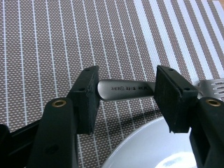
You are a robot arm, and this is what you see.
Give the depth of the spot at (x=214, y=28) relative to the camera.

About 210 mm.

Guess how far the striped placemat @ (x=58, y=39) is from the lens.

About 155 mm.

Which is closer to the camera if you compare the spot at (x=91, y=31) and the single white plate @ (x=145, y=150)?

The single white plate @ (x=145, y=150).

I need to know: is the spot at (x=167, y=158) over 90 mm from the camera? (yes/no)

Yes.

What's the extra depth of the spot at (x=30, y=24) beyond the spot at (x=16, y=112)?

About 25 mm.

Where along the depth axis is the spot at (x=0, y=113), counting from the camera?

About 125 mm.

